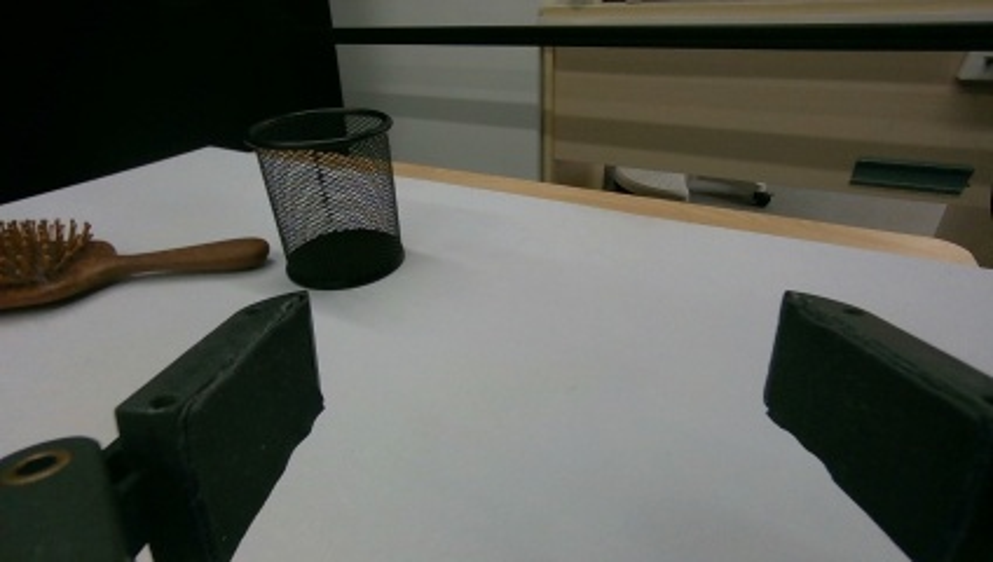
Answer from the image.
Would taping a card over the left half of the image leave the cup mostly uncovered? no
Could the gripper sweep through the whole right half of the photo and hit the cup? no
